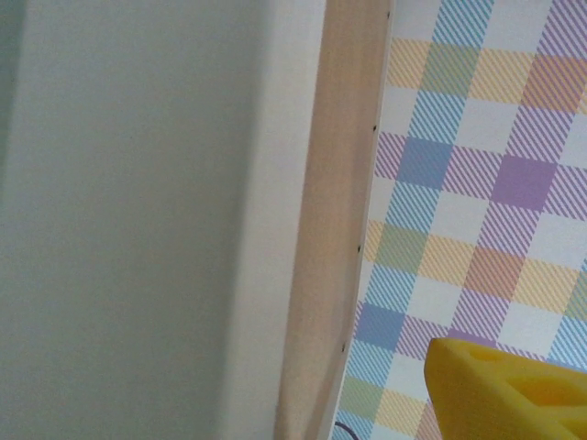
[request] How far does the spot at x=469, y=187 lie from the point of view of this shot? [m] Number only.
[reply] 0.673
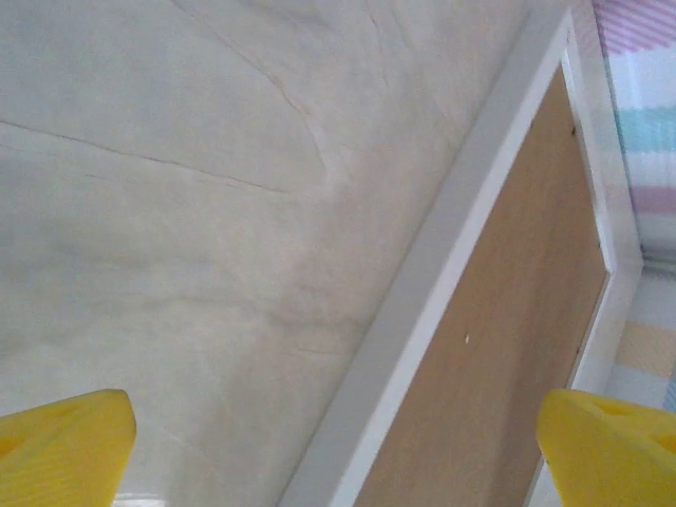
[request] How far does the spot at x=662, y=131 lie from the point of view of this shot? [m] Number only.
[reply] 0.486
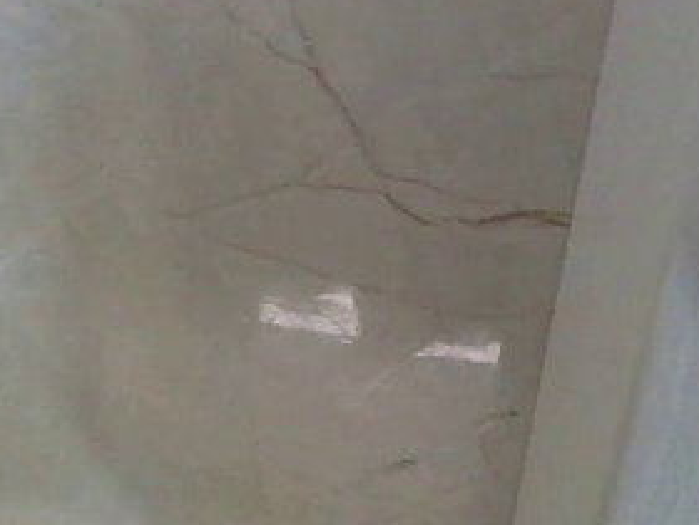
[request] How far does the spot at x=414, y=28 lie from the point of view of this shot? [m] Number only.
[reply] 0.074
